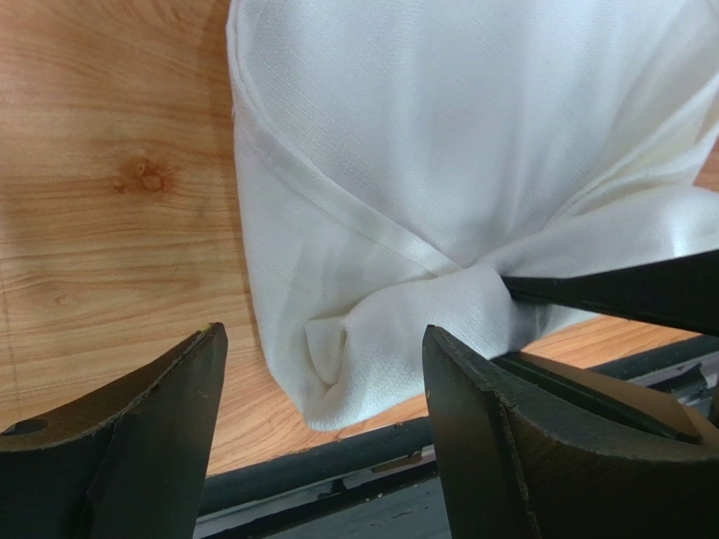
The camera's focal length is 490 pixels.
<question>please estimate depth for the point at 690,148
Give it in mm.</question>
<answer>The camera is 220 mm from the point at 690,148.</answer>
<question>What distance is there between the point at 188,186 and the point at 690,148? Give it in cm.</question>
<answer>approx 21.2 cm</answer>
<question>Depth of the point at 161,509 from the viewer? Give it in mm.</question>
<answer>Around 88 mm.</answer>
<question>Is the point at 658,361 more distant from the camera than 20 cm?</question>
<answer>Yep.</answer>
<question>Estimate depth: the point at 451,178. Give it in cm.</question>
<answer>Roughly 18.8 cm.</answer>
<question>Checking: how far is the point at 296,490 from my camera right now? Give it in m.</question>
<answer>It's roughly 0.227 m from the lens.</answer>
